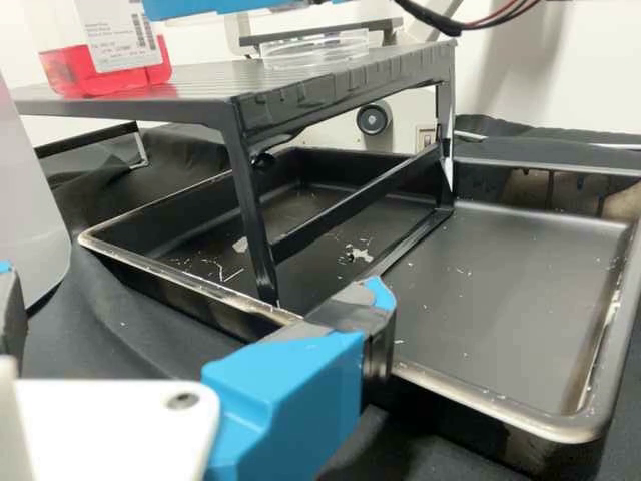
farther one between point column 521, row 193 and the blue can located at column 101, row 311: Blue can not found.
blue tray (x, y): Not in this picture.
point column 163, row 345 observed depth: 277 mm.
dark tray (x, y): column 522, row 302
